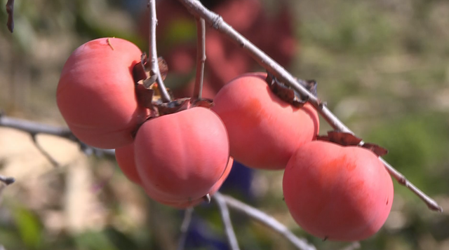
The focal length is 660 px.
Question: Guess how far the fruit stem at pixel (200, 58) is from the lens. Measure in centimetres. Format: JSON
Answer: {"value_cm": 42.4}

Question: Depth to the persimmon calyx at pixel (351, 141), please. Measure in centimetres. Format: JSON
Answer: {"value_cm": 41.2}

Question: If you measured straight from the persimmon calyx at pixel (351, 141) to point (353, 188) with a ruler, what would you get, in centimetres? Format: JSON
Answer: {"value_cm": 3.4}

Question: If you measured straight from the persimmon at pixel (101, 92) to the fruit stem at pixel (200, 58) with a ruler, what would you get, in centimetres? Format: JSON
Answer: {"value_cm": 7.6}

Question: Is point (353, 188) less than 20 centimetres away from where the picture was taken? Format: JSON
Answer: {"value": false}

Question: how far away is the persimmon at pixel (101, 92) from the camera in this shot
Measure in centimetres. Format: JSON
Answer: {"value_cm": 37.8}

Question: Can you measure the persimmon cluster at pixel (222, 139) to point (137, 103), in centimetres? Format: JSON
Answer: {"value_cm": 5.5}

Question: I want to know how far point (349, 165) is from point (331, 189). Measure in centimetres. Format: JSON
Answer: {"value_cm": 1.8}

